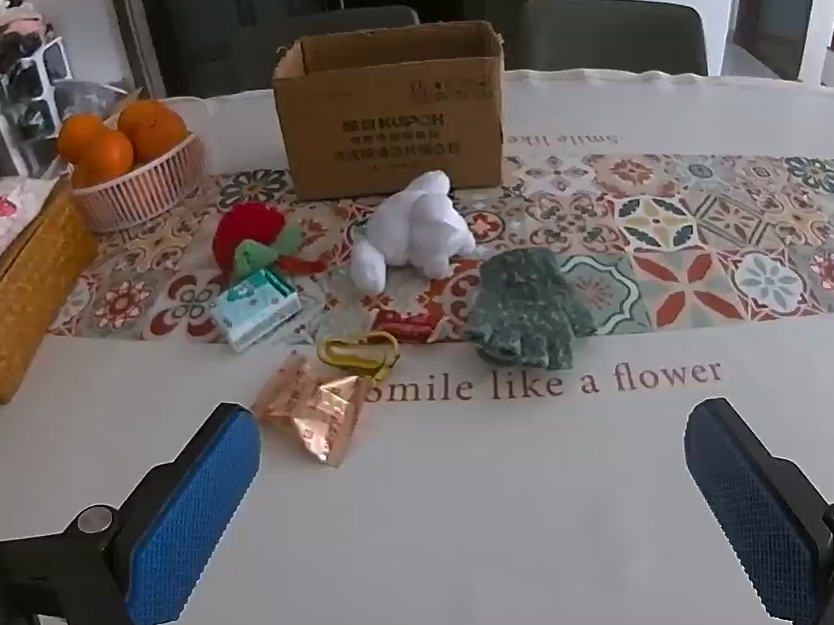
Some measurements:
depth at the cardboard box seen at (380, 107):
50.4 centimetres
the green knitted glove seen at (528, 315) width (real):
9.2 centimetres
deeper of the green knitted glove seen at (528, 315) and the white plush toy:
The white plush toy
